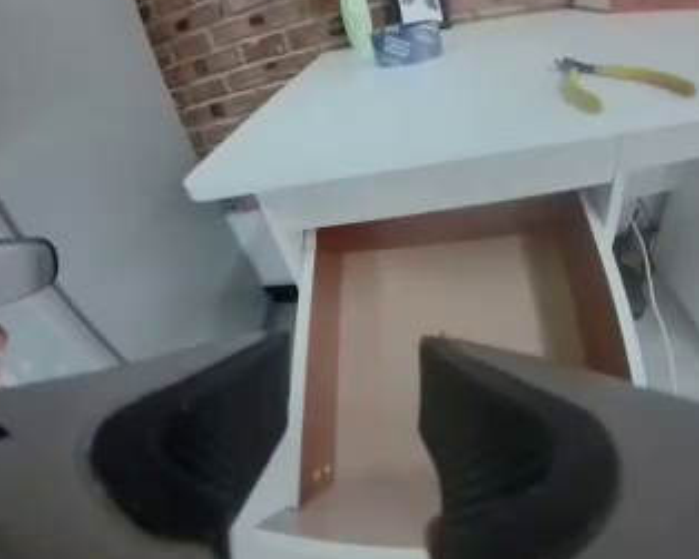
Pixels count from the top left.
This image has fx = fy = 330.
point (283, 183) camera depth ... 20 cm
point (513, 332) z-depth ... 36 cm
point (542, 268) camera range ... 37 cm
range point (539, 74) to point (283, 183) ... 23 cm
lens-to-point (468, 59) distance ... 31 cm
lens-to-point (539, 74) distance ... 22 cm
depth at point (444, 183) ... 25 cm
sensor-to-point (626, 30) distance ... 27 cm
